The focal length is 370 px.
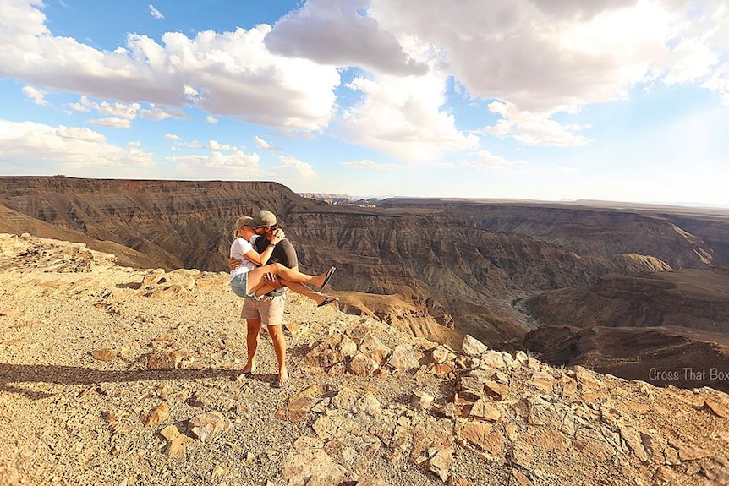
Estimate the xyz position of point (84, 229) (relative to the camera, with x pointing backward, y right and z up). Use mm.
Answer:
(-62781, -47798, 2314)

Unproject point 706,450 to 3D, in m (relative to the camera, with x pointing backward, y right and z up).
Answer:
(-4.32, 4.02, -2.44)

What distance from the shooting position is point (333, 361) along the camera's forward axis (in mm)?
5855

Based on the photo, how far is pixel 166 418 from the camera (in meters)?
4.15

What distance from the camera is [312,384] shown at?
5.12 metres

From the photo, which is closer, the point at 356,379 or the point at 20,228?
the point at 356,379

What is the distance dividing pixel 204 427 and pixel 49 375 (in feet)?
8.76

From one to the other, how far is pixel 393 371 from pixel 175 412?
3.08 metres

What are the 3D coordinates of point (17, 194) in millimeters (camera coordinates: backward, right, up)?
(-62969, -59545, 8268)

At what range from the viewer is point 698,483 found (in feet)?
12.3

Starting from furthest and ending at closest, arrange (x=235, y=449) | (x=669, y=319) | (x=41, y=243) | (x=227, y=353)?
(x=669, y=319), (x=41, y=243), (x=227, y=353), (x=235, y=449)

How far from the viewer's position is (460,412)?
469cm

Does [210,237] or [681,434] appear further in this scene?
[210,237]

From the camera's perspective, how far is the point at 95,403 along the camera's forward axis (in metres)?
4.34

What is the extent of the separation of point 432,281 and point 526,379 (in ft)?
239

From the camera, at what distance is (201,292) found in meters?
9.76

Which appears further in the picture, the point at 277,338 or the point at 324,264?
the point at 324,264

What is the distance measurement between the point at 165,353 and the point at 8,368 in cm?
188

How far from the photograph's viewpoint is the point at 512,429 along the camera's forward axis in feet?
14.5

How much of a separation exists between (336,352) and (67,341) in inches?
175

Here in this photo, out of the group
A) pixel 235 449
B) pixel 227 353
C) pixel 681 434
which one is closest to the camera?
pixel 235 449

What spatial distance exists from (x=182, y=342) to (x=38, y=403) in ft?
7.02

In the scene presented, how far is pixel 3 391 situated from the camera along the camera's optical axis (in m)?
4.39
